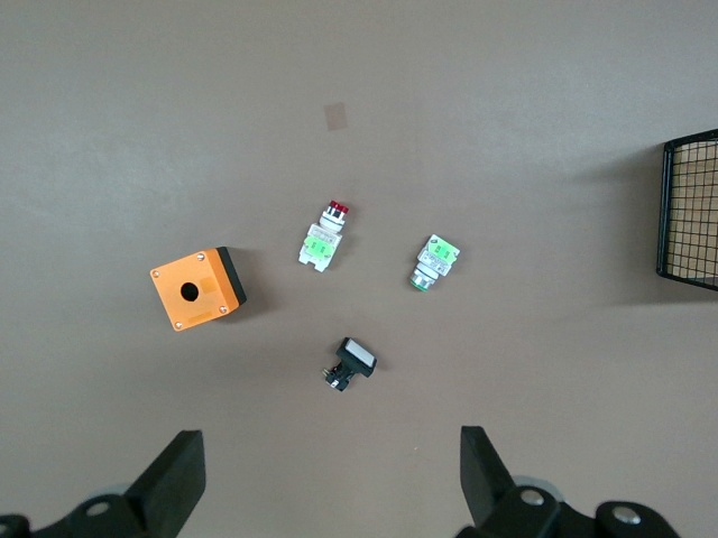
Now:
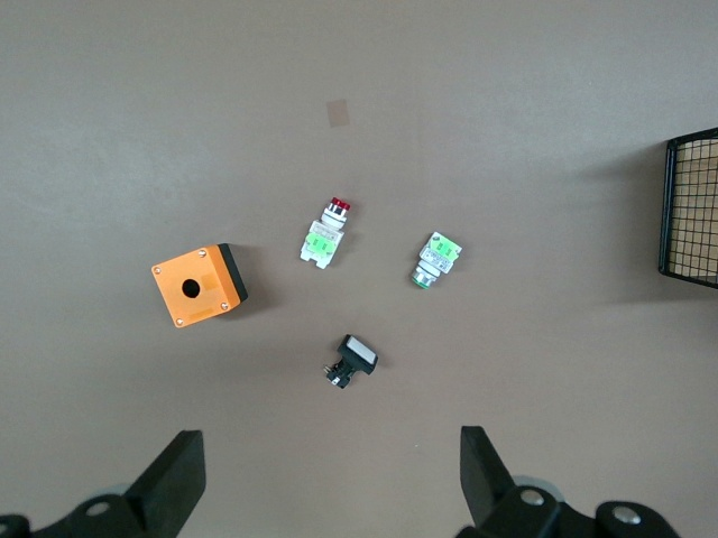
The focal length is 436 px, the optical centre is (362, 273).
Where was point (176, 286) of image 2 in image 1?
[175, 289]
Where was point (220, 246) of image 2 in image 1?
[219, 249]
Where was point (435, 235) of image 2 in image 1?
[433, 238]
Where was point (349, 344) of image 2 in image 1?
[348, 347]
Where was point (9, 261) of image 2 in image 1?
[8, 265]
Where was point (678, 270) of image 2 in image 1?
[676, 272]
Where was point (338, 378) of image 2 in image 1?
[337, 381]
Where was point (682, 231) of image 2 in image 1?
[680, 233]
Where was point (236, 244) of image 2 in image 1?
[234, 248]
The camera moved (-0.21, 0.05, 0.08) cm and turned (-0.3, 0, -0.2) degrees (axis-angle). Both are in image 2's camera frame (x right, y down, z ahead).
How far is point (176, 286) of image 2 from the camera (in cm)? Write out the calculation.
Match in image 1: (175, 289)
Lens distortion: small
With the camera's turn undone = (175, 289) rotated by (0.3, 0, 0.2) degrees = (175, 286)
Parallax in x = 175 - 176 = -1 px, too small to triangulate
Depth: about 49.6 cm
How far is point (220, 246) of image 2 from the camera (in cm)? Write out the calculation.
Match in image 1: (219, 249)
Lens distortion: small
With the camera's turn undone = (219, 249) rotated by (0.3, 0, 0.2) degrees = (219, 246)
Parallax in x = 219 - 220 = -1 px, too small to triangulate
Depth: about 52.8 cm
